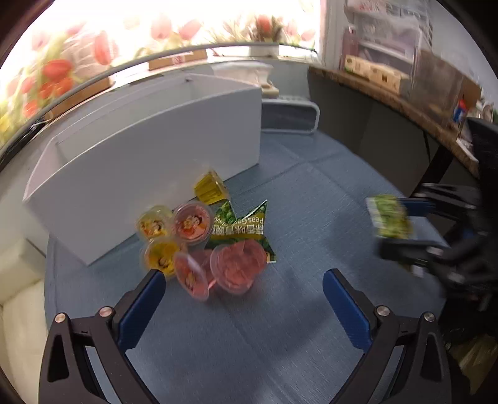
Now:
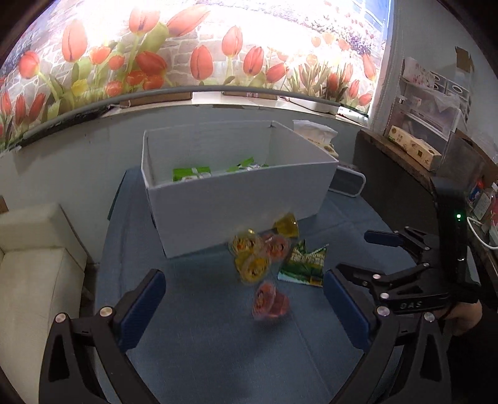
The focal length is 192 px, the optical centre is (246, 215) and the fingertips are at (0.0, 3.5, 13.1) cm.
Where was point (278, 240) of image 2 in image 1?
[190, 211]
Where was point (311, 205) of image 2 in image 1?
[245, 153]
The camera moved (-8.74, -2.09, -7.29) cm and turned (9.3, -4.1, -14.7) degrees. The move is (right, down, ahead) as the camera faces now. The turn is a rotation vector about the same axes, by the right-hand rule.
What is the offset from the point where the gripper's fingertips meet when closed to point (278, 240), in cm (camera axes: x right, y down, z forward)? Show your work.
In image 1: (190, 211)
Lens distortion: small
With the camera's turn undone = (190, 211) rotated by (-9.3, 4.1, 14.7) degrees = (203, 230)
Parallax in x = 203 - 278 = -75 px
Pixels from centre = 203 - 246 = -43 px
Depth = (focal length * move right - pixels from centre * move ahead) / parallax = (192 * (-8.74) - (-43) * (-7.29)) / (-75) = (-1678.08 - 313.47) / (-75) = -1991.55 / (-75) = 26.6 cm
Right of the camera = (x - centre x) * depth / focal length = (278 - 246) * 26.6 / 192 = 4.4 cm
Down from the camera = (y - centre y) * depth / focal length = (240 - 215) * 26.6 / 192 = 3.5 cm
Offset = (right, down, depth) - fingertips = (4.4, 3.5, 26.6) - (0.0, 3.5, 13.1) = (4.4, 0.0, 13.5) cm
Between the fingers? no
